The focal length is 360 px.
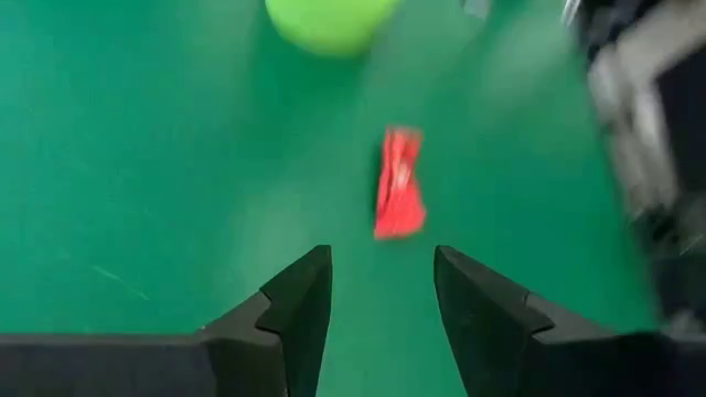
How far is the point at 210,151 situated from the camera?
0.867 ft

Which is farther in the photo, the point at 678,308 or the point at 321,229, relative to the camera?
the point at 678,308

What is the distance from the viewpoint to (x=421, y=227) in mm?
296

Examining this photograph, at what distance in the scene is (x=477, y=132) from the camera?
0.355 m

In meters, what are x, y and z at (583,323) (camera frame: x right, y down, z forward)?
(0.040, 0.022, 0.062)

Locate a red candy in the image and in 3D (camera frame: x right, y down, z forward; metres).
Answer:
(398, 199), at (0.034, -0.002, 0.276)

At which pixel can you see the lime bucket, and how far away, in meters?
(329,18), 0.279 meters

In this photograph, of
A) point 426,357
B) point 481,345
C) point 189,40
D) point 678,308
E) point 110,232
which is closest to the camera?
point 481,345

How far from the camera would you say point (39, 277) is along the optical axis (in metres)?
0.205

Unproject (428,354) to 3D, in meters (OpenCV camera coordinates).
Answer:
(0.054, 0.112, 0.260)

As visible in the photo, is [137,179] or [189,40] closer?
[137,179]

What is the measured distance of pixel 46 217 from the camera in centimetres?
21.7

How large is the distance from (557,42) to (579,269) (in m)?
0.303

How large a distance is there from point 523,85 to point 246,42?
0.303 m

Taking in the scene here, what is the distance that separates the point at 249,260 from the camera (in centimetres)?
24.5

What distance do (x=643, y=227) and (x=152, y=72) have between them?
1.564ft

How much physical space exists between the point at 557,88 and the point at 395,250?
30.7 cm

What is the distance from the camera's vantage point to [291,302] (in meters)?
0.069

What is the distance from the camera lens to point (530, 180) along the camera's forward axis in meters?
0.353
